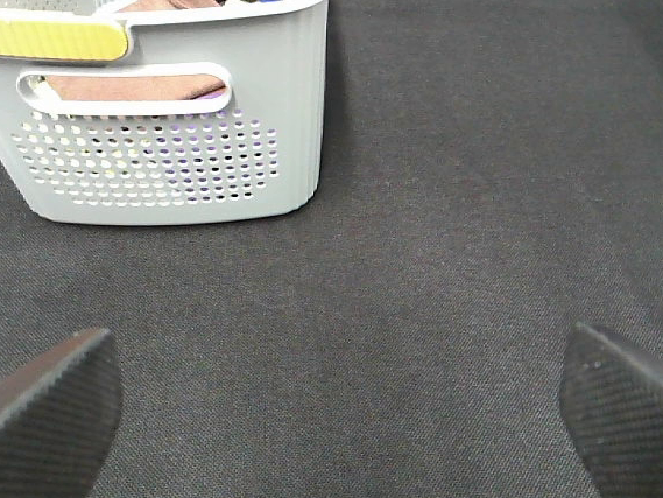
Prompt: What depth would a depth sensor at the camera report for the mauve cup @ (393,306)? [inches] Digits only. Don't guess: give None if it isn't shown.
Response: None

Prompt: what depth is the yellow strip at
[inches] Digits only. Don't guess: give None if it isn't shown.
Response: 11.3

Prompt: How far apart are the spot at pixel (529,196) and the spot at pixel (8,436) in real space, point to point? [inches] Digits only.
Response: 17.3

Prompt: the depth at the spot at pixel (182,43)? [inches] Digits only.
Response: 11.7

